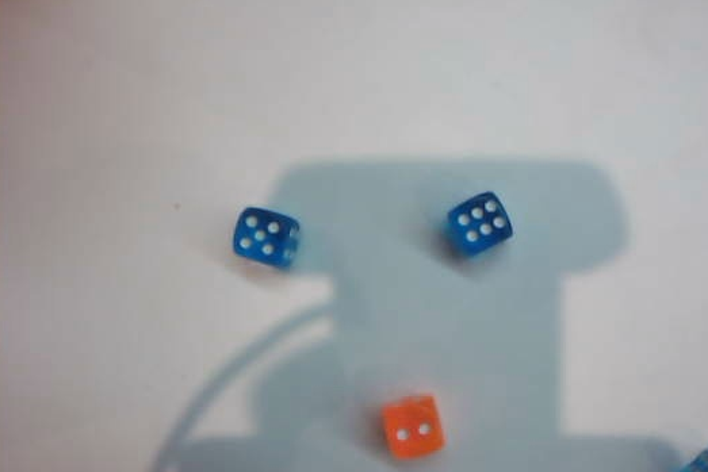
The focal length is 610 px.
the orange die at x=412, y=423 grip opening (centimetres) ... 1.2
